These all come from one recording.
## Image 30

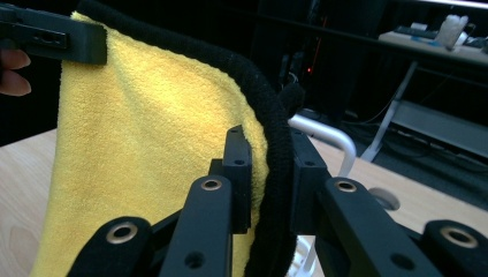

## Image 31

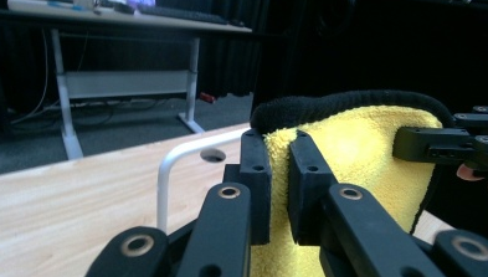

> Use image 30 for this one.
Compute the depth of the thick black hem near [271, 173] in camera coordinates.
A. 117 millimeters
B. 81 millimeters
B.
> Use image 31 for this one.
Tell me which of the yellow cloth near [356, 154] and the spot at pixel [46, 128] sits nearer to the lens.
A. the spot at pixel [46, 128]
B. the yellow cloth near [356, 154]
B.
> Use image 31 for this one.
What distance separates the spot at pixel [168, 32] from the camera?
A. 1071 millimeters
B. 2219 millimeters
A.
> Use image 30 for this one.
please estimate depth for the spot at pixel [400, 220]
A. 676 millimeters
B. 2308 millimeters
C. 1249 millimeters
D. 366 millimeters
D.
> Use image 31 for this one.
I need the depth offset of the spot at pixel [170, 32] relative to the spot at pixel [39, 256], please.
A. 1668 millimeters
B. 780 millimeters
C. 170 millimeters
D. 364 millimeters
B.
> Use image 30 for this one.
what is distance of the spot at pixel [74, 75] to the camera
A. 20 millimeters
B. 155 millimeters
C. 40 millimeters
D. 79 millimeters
B.
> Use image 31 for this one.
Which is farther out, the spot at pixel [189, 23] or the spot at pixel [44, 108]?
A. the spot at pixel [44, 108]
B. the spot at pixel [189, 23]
A.
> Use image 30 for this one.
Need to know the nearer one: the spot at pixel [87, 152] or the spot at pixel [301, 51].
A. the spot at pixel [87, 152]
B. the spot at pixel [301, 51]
A.
